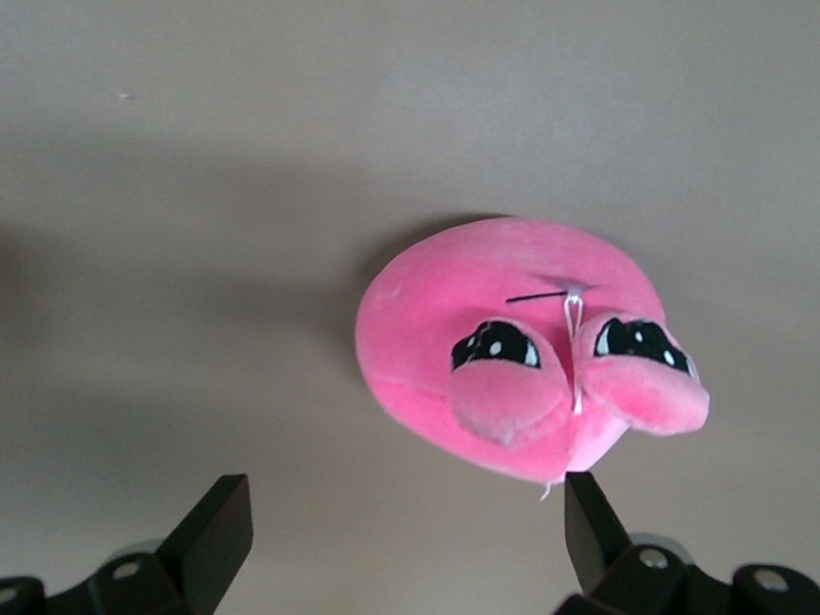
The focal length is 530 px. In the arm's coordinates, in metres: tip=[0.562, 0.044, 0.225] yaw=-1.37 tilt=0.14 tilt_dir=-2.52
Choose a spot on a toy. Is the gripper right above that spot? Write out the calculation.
Toy: pixel (454, 326)
Going straight down, the gripper lands at: (407, 348)
Error right in the image: about 0.024 m
Error up in the image: about 0.016 m
Image right, in the arm's axes = (cos(yaw), sin(yaw)) = (cos(-1.37), sin(-1.37)) = (0.199, -0.980)
Image up, in the arm's axes = (-sin(yaw), cos(yaw)) = (0.980, 0.199)
Move = error right * image right + error up * image up = 0.024 * (0.199, -0.980) + 0.016 * (0.980, 0.199) = (0.020, -0.020) m
New position = tip + move = (0.562, 0.044) + (0.020, -0.020) = (0.582, 0.024) m
Distance to move = sqrt(0.020^2 + (-0.020)^2) = 0.028 m
Lined up (within 0.02 m)? 0.028 >= 0.02, so no
